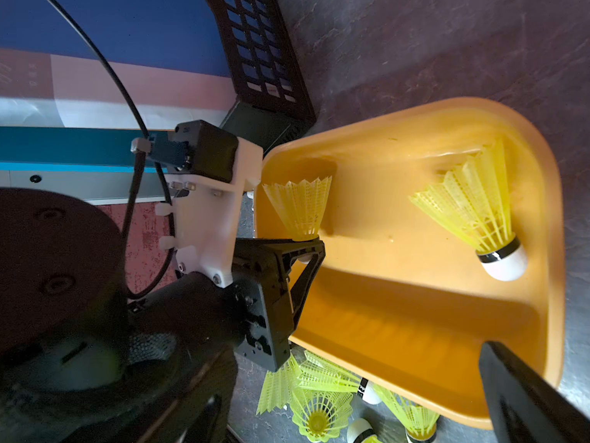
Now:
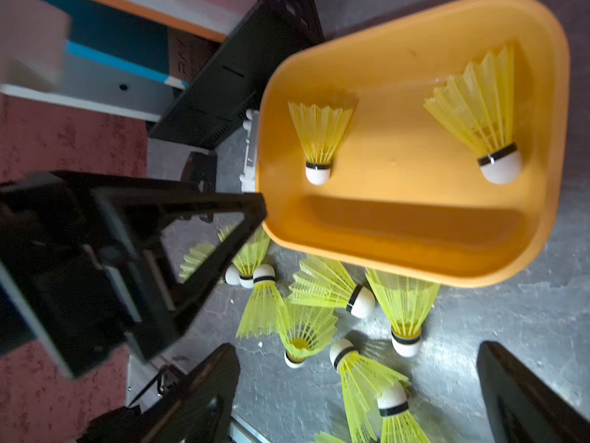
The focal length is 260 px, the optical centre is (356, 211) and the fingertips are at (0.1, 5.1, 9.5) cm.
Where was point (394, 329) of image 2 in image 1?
[407, 429]
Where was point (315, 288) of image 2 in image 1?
[322, 376]
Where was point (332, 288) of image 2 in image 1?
[340, 374]
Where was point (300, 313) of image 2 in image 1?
[313, 392]
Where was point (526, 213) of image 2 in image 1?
[538, 310]
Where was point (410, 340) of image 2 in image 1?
[424, 441]
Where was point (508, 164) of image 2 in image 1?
[510, 262]
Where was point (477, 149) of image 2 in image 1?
[474, 246]
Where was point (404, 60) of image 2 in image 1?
[386, 143]
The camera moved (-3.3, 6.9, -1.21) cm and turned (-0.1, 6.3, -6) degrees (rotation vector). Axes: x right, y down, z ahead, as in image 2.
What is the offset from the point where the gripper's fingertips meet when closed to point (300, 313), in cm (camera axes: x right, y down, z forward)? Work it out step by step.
Match in image 1: (313, 392)
Lens distortion: small
With the camera's turn undone = (313, 392) rotated by (0.1, -6.3, 6) degrees = (264, 389)
Shift in y = 389 - 313 = 76 px
Pixels from centre = 389 - 211 = 178 px
Depth = (focal length * move down - pixels from centre * move ahead) / shift = (260 * 6.9 - 178 * (-1.21)) / 76 = (1794 - (-215.38)) / 76 = 2009.38 / 76 = 26.4 cm
Right of the camera ≈ -5.7 cm
Down from the camera ≈ 9.7 cm
Offset = (right, down, depth) - fingertips = (-5.7, 9.7, 26.4) - (0.1, 5.1, 9.5) = (-5.8, 4.6, 16.9) cm
Would the fingertips close on that exact spot? no
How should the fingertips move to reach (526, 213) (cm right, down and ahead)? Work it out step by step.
Match in image 1: (538, 310)
Lens distortion: small
With the camera's turn undone = (538, 310) rotated by (0.1, -6.3, 6) degrees = (488, 319)
Shift in y = 319 - 213 = 106 px
Pixels from centre = 319 - 211 = 108 px
Depth = (focal length * move down - pixels from centre * move ahead) / shift = (260 * 6.9 - 108 * (-1.21)) / 106 = (1794 - (-130.68)) / 106 = 1924.68 / 106 = 18.2 cm
Right of the camera = (x - centre x) * depth / focal length = (526 - 356) * 18.2 / 260 = 11.9 cm
Down from the camera = (y - centre y) * depth / focal length = (213 - 211) * 18.2 / 260 = 0.1 cm
Offset = (right, down, depth) - fingertips = (11.9, 0.1, 18.2) - (0.1, 5.1, 9.5) = (11.8, -5.0, 8.7) cm
Would the fingertips close on that exact spot? no
